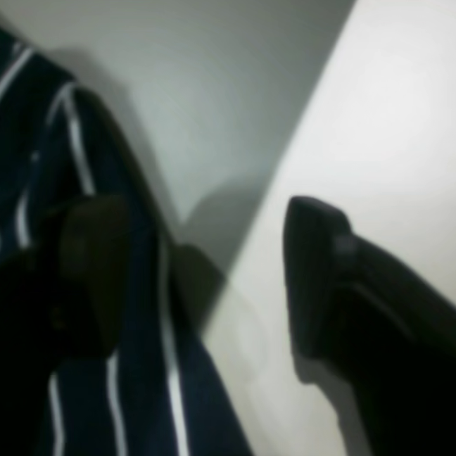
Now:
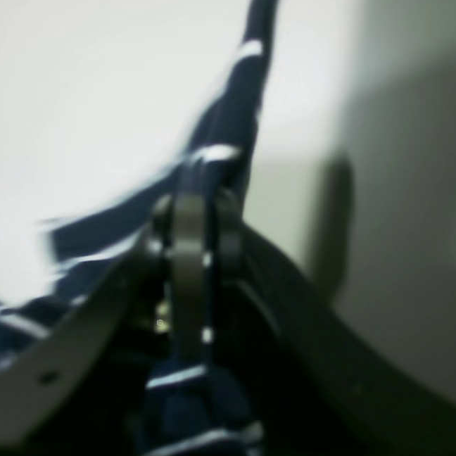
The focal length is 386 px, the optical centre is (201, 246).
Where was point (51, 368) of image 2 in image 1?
on the gripper
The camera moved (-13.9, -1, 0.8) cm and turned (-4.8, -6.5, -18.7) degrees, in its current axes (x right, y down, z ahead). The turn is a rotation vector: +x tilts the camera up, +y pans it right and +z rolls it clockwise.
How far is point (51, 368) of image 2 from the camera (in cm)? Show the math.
In image 1: it moves with the camera, so can't triangulate
Depth by eye ≈ 6.0 cm
